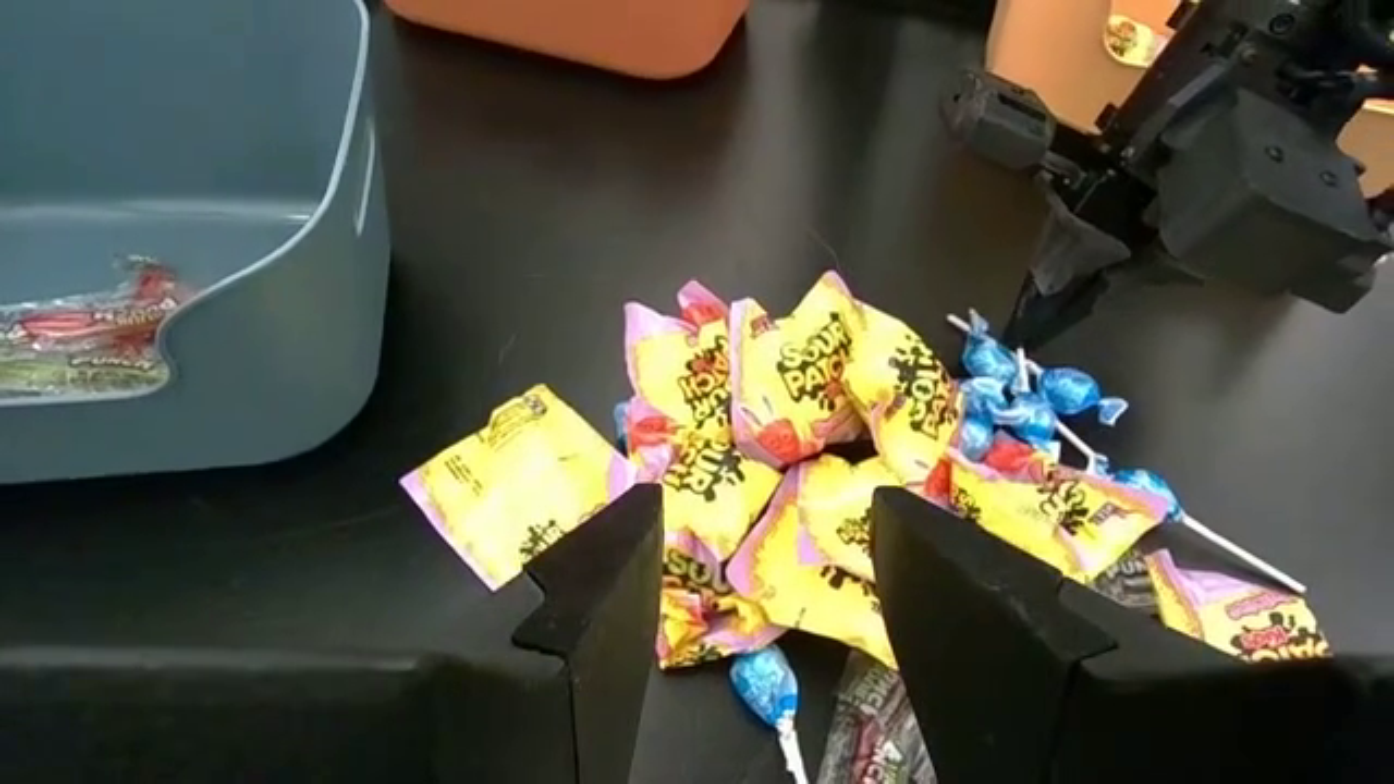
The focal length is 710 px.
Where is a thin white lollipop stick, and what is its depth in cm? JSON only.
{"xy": [1192, 523], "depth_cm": 29.4}
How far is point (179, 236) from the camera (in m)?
0.346
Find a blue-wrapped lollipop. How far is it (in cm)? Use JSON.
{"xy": [1068, 384], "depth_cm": 32.0}
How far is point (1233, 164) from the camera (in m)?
0.221
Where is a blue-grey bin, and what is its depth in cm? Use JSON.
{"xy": [190, 142], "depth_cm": 33.2}
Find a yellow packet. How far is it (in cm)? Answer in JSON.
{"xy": [519, 482], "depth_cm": 27.8}
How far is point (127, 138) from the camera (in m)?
0.326
